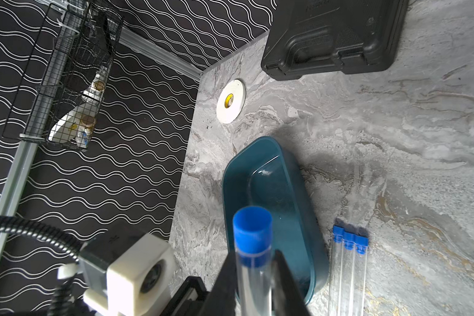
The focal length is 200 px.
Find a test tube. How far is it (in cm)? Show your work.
Location: (251, 219)
Endpoints: (237, 269), (270, 269)
Apparent size = 270 - 237 = 33 px
Real size ≈ 1.3 cm
Depth = focal length * real size / apparent size = 200 * 1.3 / 33 = 7.9 cm
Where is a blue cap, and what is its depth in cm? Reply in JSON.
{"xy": [361, 241], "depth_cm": 26.5}
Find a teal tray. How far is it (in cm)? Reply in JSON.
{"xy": [262, 178], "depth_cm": 43.2}
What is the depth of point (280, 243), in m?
0.37
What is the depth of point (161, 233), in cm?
74.0
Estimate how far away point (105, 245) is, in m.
0.13
